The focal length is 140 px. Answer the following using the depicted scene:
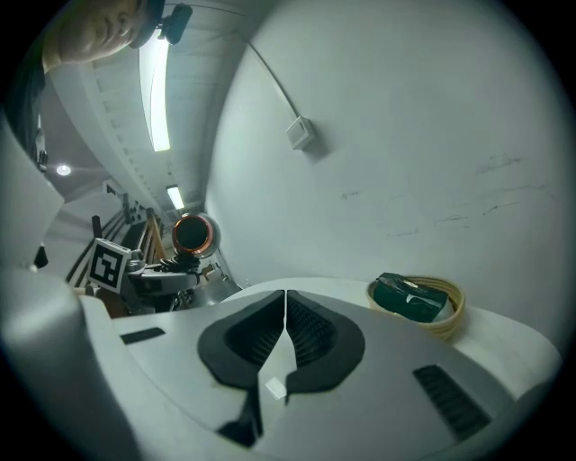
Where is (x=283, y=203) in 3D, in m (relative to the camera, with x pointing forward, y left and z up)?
(0.655, 0.021, 0.119)

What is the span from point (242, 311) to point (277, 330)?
0.039 metres

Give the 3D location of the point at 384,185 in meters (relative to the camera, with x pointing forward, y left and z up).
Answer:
(0.306, -0.254, 0.111)

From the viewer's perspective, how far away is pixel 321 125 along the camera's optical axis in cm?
37.7

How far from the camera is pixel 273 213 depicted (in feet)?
2.495

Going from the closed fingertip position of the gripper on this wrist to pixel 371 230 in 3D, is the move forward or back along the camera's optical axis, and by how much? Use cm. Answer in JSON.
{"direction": "forward", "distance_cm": 26.6}

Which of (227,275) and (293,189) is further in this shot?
(227,275)

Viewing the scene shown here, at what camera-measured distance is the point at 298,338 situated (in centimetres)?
8.3

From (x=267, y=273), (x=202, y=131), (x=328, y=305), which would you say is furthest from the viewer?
(x=202, y=131)

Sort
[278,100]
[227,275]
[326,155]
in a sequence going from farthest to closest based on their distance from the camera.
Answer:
[227,275]
[278,100]
[326,155]

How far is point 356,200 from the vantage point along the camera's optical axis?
0.382 m

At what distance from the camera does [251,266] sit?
140.4 centimetres

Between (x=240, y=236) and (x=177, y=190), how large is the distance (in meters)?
1.733

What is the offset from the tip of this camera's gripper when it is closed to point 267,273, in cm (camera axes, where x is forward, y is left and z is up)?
(100.7, 16.6, -33.7)

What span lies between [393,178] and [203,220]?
423 millimetres

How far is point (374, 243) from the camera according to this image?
374 mm

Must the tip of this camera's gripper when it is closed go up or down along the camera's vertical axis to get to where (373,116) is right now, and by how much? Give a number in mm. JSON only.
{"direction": "up", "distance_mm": 340}

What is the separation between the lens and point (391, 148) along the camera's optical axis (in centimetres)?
25.9

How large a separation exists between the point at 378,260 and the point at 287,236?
0.452 m

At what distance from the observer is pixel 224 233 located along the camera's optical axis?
2029 mm

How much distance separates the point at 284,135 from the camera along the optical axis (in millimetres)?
508

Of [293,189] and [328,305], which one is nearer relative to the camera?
[328,305]

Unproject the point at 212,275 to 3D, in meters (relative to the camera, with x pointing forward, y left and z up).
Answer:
(4.057, 2.509, -1.621)

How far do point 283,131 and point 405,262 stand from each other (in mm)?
644

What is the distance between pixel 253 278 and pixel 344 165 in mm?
1521

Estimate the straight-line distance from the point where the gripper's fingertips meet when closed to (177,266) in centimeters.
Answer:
20.6

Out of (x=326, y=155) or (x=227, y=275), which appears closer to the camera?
(x=326, y=155)
